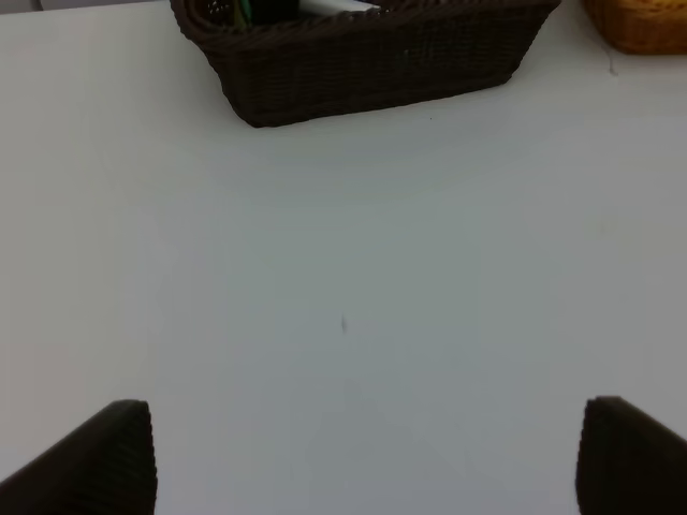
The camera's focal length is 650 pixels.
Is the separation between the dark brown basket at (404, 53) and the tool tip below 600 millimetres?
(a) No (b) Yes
b

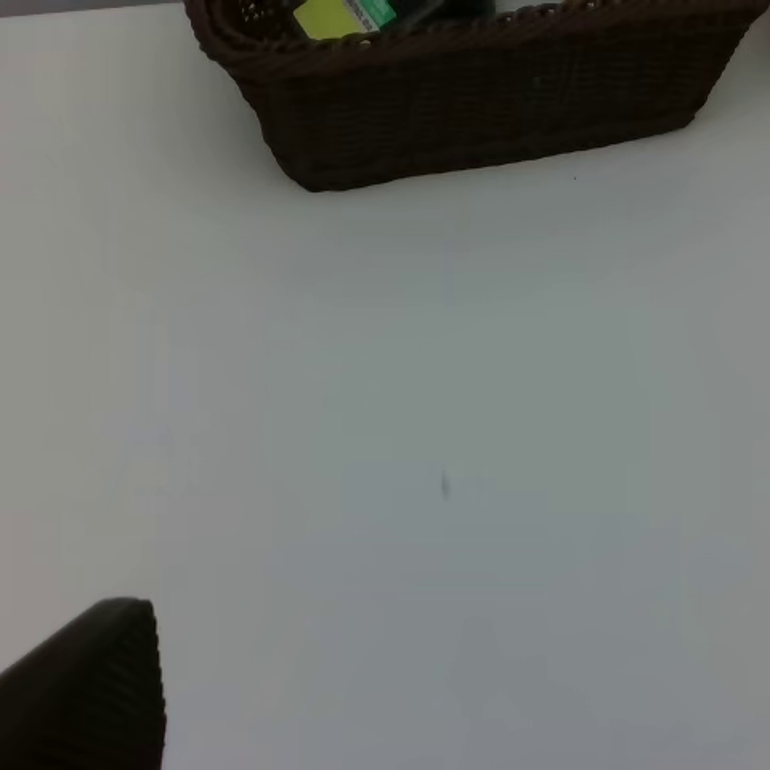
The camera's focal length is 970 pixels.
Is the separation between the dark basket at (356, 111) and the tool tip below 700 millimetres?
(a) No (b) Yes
b

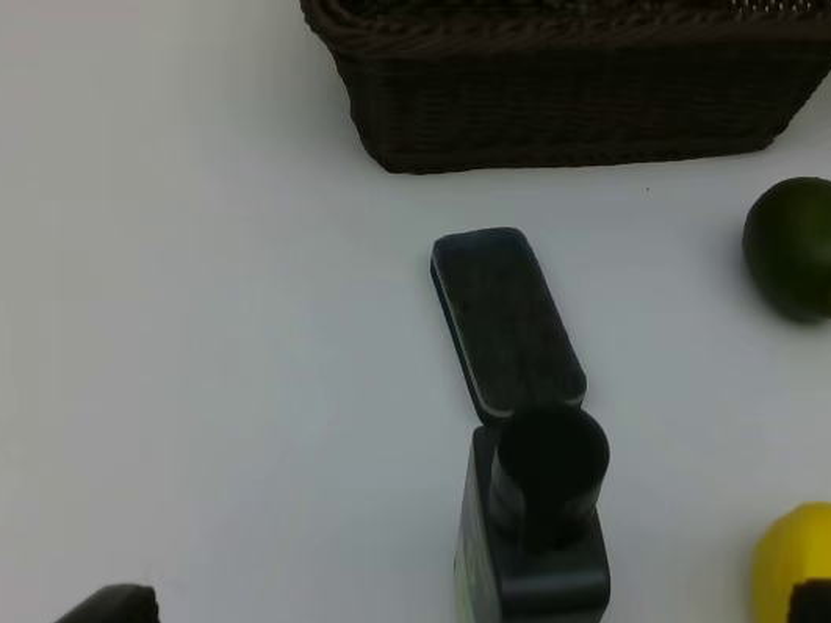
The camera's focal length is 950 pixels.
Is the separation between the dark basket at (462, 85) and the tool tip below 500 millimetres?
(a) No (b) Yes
b

